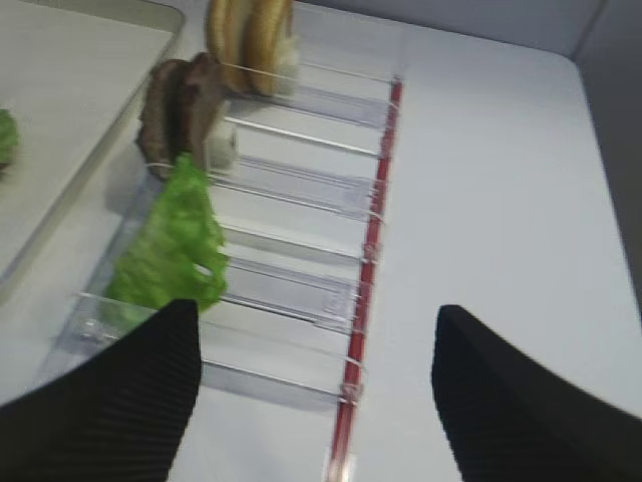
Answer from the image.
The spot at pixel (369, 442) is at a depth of 29.3 cm.
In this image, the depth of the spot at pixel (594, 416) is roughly 7.2 cm.
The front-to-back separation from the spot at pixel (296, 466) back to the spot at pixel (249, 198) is 11.8 cm.
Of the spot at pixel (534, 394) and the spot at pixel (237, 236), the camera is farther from the spot at pixel (237, 236).
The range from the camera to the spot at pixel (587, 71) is 57.7 cm.
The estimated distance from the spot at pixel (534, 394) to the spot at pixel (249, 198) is 33.8 cm.
